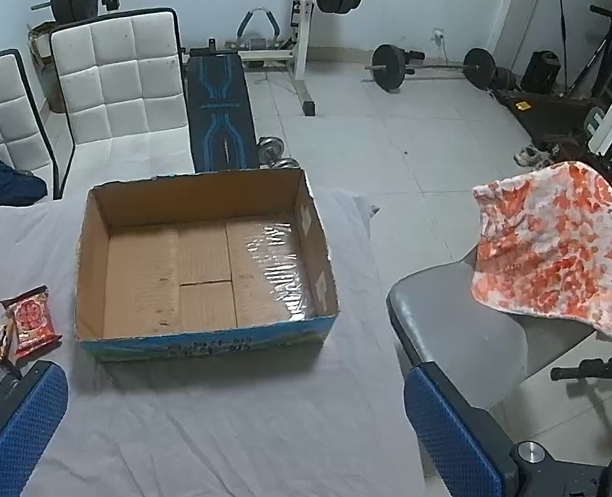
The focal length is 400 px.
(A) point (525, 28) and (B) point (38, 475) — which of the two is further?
(A) point (525, 28)

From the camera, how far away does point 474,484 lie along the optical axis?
0.255 ft

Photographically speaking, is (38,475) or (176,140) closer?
(38,475)

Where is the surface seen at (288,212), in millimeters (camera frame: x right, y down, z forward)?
(-29, -63, 698)

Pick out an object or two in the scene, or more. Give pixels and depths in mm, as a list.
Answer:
- cardboard box [203, 345]: 500 mm

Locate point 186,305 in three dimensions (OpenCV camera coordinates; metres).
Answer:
(-0.176, 0.086, 0.582)

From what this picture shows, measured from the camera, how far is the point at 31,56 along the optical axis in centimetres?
159.1

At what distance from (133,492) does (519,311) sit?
98.4cm

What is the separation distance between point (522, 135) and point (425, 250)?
1383mm

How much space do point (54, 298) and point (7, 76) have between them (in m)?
0.79

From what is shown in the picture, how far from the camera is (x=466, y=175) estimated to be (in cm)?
198.2

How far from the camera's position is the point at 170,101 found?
3.848 ft

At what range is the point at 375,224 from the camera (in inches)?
66.52

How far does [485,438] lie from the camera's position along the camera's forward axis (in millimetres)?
83

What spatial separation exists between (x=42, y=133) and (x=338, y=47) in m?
1.93

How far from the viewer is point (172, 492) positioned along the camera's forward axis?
43.0cm

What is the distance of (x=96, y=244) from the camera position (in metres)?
0.56

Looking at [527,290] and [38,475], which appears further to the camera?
[527,290]
